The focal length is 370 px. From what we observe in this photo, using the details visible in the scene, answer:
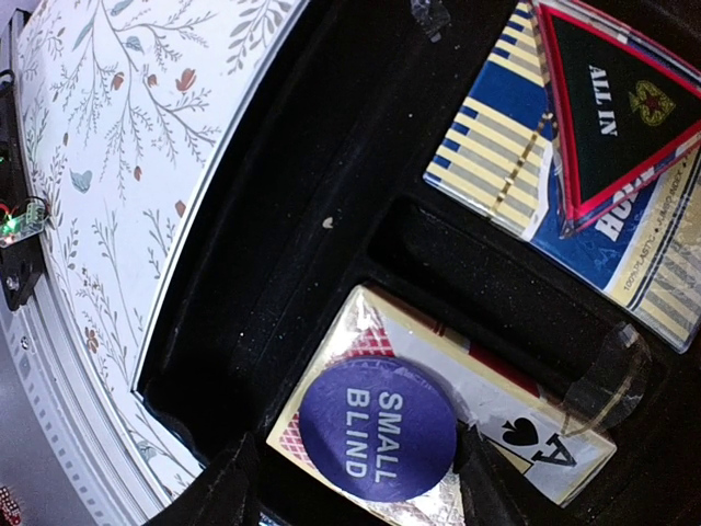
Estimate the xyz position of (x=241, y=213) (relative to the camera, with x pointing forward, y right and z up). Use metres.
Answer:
(0.114, -0.035, 0.015)

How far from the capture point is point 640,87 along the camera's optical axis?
0.07 meters

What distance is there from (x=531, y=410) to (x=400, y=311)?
1.78 inches

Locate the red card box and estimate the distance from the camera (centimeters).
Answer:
[515, 433], 8.8 centimeters

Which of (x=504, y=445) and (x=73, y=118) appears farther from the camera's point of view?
(x=73, y=118)

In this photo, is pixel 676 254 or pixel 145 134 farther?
pixel 145 134

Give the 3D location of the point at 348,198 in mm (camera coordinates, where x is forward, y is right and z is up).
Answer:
(120, -1, 20)

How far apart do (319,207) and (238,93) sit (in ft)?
0.21

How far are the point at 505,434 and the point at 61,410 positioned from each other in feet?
0.90

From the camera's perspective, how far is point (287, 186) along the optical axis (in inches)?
4.70

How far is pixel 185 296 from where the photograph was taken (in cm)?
11.7

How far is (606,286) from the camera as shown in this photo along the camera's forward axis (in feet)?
0.26

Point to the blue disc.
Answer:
(378, 431)

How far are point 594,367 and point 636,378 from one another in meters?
0.01

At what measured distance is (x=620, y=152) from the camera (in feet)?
0.24

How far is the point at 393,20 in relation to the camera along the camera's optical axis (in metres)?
0.11

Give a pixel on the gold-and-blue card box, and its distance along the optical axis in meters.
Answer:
(515, 164), 0.085 meters

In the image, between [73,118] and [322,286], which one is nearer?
[322,286]

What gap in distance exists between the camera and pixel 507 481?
0.06 metres

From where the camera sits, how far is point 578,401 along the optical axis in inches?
2.82
